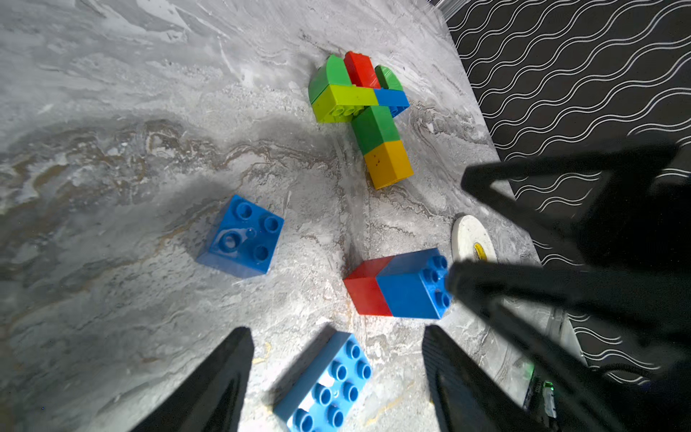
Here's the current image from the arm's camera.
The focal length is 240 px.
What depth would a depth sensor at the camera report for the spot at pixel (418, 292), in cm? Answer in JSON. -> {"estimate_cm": 15.7}
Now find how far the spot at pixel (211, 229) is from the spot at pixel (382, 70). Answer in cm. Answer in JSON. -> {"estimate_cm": 24.6}
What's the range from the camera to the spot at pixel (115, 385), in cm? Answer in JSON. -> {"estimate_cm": 11.2}
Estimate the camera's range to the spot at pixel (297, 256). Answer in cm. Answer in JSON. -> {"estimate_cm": 18.7}
